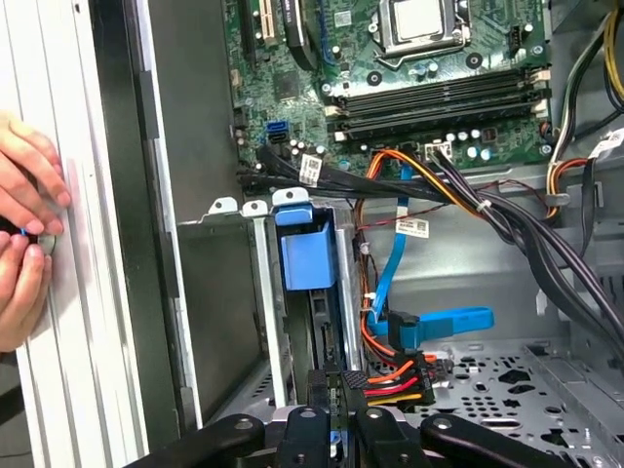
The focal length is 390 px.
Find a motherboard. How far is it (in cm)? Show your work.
Location: (341, 80)
Edge pixels: (232, 87), (548, 87)
Size in the image = 548 − 232 = 316 px
True size ≈ 24.4 cm
Distance from the camera = focal length × true size ÷ size in the image = 390 × 24.4 ÷ 316 = 30.1 cm
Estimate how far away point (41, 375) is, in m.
0.416
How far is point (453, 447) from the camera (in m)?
0.100
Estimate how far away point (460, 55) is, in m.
0.292
